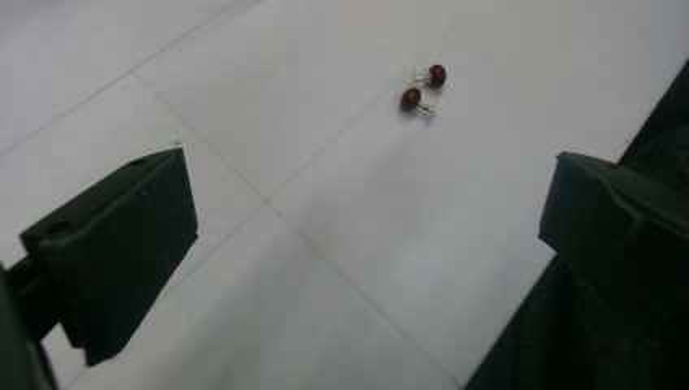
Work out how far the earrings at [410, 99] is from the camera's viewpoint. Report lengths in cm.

16.7 cm.

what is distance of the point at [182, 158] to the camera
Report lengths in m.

0.082 m.

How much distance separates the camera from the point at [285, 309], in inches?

5.2 in.

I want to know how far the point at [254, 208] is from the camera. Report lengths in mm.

146 mm.

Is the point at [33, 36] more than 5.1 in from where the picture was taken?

Yep.

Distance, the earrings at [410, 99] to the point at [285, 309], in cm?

10.9 cm.

